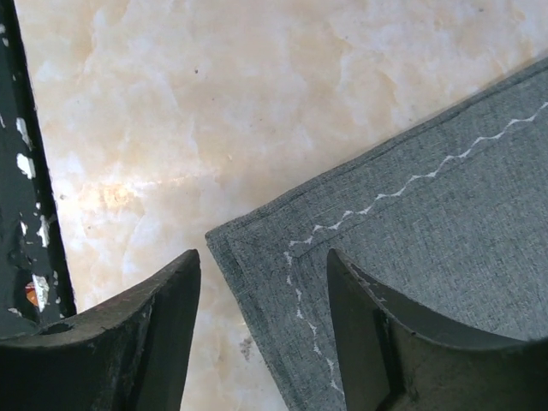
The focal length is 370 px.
### Which is at less depth: the point at (451, 233) or the point at (100, 384)?
The point at (100, 384), I think.

### How far away does the point at (510, 335) sit from the point where this was shot?
211mm or so.

### From the camera, how far is the point at (0, 157)?
The camera is 171mm from the point at (0, 157).

